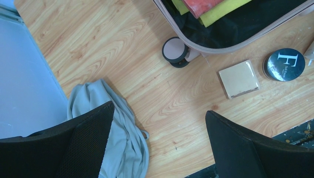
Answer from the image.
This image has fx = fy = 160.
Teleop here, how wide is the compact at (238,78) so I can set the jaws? Approx. 6.8 cm.
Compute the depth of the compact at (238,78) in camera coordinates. Approx. 34.1 cm.
